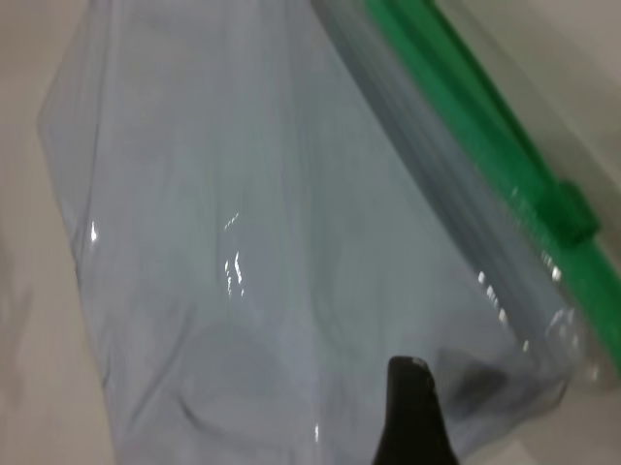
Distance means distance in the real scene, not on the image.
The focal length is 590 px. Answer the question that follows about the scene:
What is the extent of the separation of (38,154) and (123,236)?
0.126 meters

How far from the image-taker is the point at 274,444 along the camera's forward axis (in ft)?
0.681

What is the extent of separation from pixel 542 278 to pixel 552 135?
0.035 metres

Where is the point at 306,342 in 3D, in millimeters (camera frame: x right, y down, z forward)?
(0, 36, 199)

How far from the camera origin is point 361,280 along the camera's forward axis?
7.22 inches

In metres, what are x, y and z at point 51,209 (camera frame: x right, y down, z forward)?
(-0.152, -0.017, 0.356)

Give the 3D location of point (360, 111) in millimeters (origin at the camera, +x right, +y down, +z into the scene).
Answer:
(17, -40, 186)

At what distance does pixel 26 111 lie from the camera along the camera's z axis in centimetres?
39.4

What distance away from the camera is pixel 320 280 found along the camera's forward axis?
19.6cm

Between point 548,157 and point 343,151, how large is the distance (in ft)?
0.218

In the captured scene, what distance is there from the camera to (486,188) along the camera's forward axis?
0.154 m

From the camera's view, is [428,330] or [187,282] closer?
[428,330]

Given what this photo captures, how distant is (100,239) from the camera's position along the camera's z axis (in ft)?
1.014

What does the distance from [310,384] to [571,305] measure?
9.0 centimetres

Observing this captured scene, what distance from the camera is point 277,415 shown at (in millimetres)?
208

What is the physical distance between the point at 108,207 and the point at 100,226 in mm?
12

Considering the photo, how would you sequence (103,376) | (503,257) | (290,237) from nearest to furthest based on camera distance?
(503,257), (290,237), (103,376)

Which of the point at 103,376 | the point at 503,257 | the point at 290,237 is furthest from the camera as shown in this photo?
the point at 103,376

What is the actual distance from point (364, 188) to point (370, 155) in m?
0.010

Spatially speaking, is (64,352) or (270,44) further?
(64,352)

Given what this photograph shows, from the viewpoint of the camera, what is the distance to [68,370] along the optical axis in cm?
32.9

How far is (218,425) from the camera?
231 millimetres
